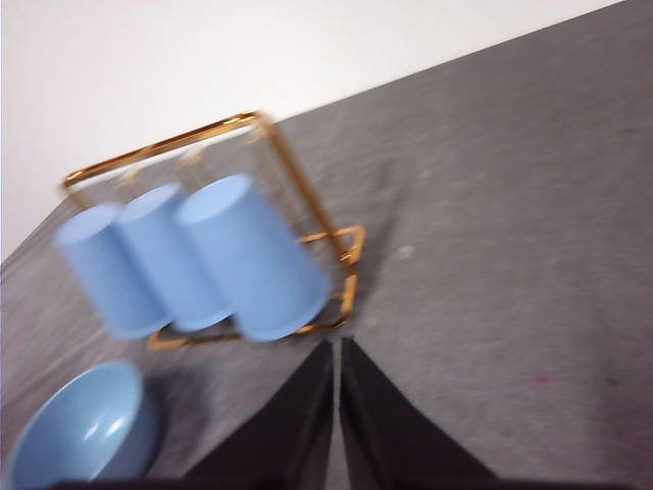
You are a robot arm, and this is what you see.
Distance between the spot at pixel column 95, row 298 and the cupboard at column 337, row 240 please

22.4 cm

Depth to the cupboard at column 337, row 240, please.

40.5 cm

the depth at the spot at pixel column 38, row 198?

109.0 cm

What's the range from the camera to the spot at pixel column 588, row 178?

38.6 cm

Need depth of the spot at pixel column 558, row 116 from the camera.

46.4 cm

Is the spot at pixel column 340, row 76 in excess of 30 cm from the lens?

yes

